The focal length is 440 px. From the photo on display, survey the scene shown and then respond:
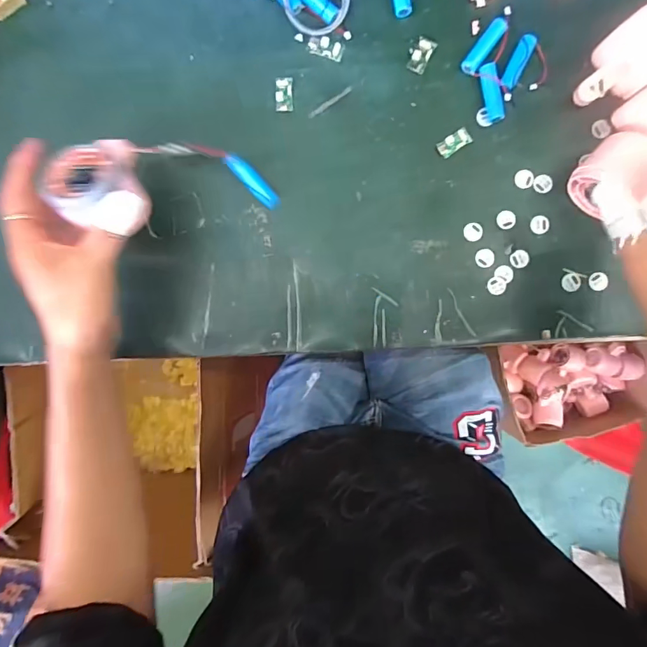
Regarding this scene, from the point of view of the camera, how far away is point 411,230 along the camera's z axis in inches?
16.07

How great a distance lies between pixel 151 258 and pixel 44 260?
12.6 cm

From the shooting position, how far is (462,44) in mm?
396

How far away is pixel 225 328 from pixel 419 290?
187mm

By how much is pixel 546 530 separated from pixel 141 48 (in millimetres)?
1297

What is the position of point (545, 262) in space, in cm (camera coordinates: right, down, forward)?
(20.6, -5.6, 40.4)

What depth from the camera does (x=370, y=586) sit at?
307mm

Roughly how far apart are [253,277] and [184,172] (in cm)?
11.5

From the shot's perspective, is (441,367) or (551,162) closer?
(551,162)

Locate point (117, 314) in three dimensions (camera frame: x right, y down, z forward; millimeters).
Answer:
(-168, -7, 355)

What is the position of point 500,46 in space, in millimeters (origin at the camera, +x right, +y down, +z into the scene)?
(158, -248, 390)

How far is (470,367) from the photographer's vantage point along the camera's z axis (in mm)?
500

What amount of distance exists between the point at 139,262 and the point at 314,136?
211mm

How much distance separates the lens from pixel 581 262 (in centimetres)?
40.1

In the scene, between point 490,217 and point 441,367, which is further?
point 441,367

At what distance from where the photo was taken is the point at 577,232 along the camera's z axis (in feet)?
1.322

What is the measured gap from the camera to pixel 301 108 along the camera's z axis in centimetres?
40.3

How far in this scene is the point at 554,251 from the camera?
403mm

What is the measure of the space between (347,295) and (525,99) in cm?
24.2

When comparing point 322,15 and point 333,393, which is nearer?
point 322,15

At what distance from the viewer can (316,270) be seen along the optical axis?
41.0 cm
